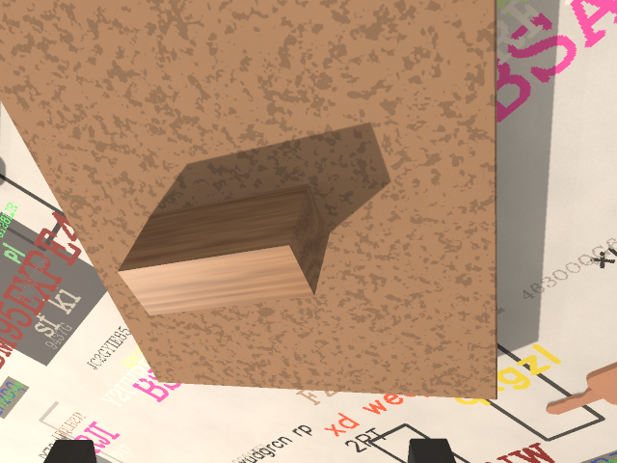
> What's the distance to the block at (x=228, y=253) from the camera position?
Roughly 206 mm from the viewpoint.
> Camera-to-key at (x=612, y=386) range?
About 293 mm from the camera.
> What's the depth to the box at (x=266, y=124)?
It's roughly 208 mm from the lens.
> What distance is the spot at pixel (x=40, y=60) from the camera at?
Maybe 208 mm.
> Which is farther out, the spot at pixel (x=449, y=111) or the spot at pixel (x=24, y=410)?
Farther: the spot at pixel (x=24, y=410)
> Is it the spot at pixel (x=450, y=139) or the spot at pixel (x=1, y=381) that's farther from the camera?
It would be the spot at pixel (x=1, y=381).
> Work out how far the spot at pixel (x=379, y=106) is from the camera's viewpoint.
Looks like 196 mm.
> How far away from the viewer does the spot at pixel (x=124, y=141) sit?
Approximately 224 mm.
